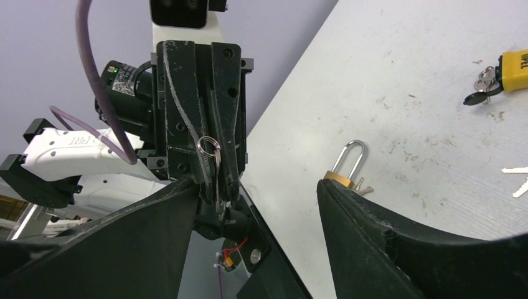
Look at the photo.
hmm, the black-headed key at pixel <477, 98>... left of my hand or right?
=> right
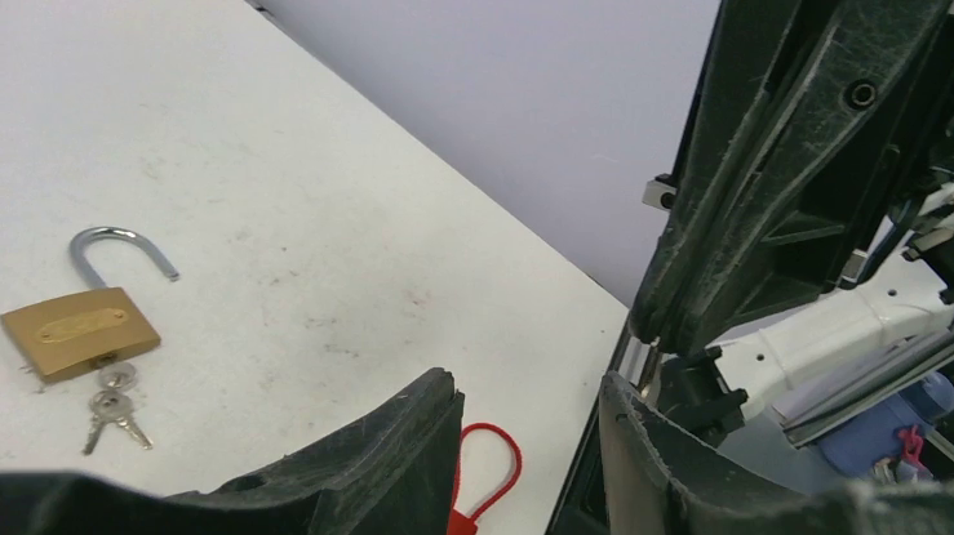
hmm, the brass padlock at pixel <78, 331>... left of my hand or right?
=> left
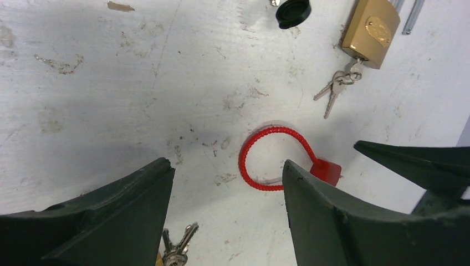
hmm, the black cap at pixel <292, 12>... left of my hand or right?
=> right
